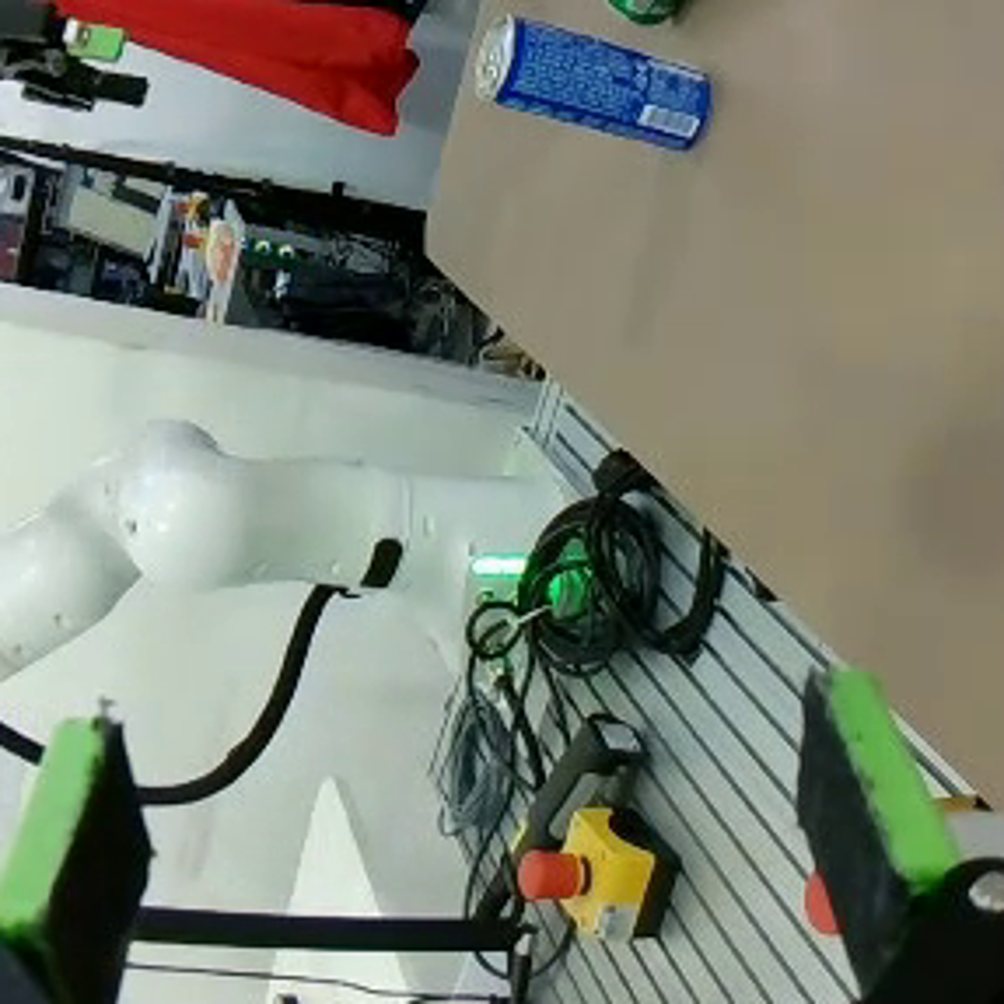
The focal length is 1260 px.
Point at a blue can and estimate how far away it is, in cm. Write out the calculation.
Pixel: (547, 71)
Edge pixels: (479, 51), (704, 118)
Size in the image = sqrt((704 - 479)^2 + (118 - 51)^2) = 235 px
Actual size ≈ 13.8 cm
Distance = focal length * actual size / size in the image = 1260 * 13.8 / 235 = 74.0 cm
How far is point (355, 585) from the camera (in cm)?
106.2
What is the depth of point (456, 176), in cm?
115.3
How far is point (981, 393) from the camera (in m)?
0.485
